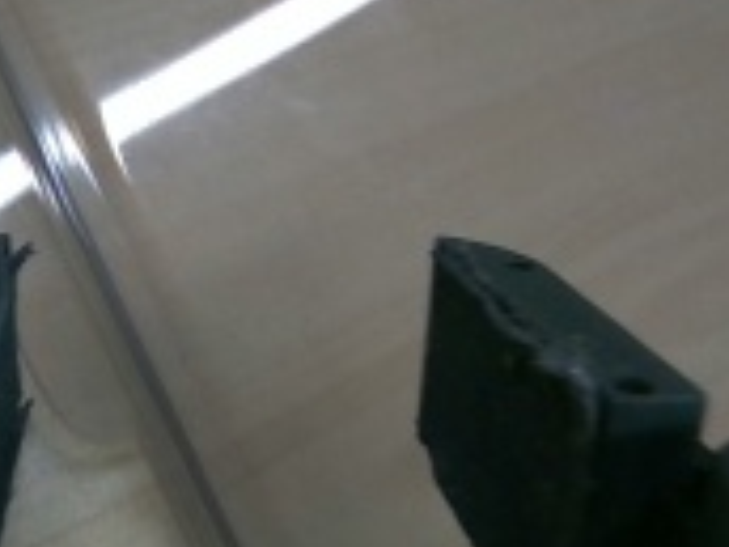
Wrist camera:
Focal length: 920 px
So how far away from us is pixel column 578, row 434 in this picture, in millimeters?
73 mm
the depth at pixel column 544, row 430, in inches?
3.1 in
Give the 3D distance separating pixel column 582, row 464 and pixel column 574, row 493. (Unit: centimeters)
0.3 cm
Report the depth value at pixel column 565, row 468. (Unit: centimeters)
7.5 cm
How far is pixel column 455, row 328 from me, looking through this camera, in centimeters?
9.3 cm
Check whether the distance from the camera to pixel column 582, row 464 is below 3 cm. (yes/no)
no
